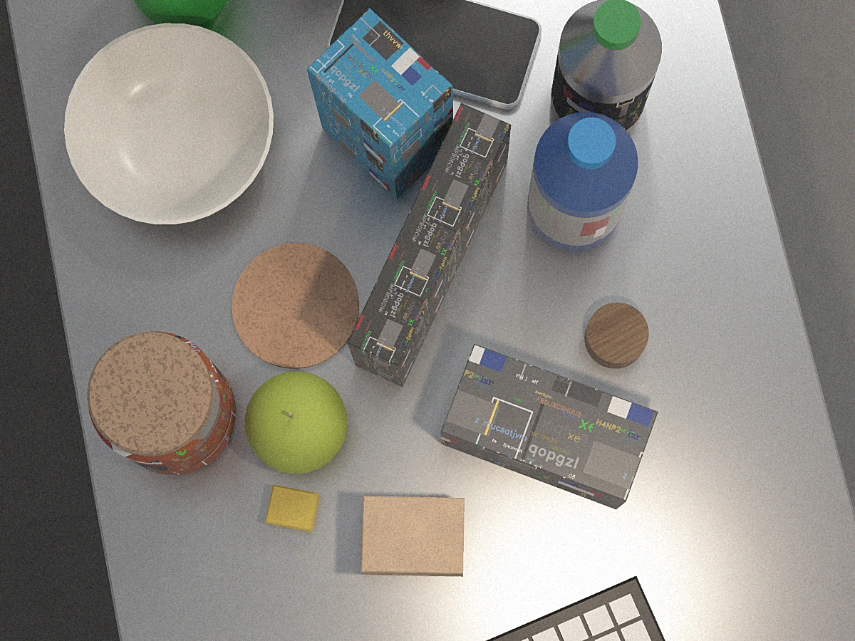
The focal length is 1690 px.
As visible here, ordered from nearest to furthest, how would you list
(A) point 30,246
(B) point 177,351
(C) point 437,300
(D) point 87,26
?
(B) point 177,351 → (C) point 437,300 → (D) point 87,26 → (A) point 30,246

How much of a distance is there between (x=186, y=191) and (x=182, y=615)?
30.1 centimetres

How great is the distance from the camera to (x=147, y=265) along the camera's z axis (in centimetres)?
121.7

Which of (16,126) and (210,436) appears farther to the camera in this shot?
(16,126)

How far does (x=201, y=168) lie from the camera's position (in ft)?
4.022

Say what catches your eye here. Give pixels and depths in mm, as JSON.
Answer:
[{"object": "block", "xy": [292, 508], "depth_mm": 1168}]

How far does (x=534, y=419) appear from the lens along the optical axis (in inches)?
44.04

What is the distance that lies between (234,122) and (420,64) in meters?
0.187

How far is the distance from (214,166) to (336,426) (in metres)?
0.221

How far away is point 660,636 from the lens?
1149 mm

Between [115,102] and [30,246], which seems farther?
[30,246]

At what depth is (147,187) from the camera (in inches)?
48.08

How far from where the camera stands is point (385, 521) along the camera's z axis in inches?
44.41

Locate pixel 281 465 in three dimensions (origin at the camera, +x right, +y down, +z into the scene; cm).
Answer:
(-9.8, 9.8, 114.2)

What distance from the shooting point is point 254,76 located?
1.204m

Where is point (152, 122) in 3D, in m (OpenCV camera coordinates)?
(-0.200, -0.144, 1.233)

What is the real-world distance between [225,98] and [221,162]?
0.047 metres

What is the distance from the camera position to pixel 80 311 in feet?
3.976
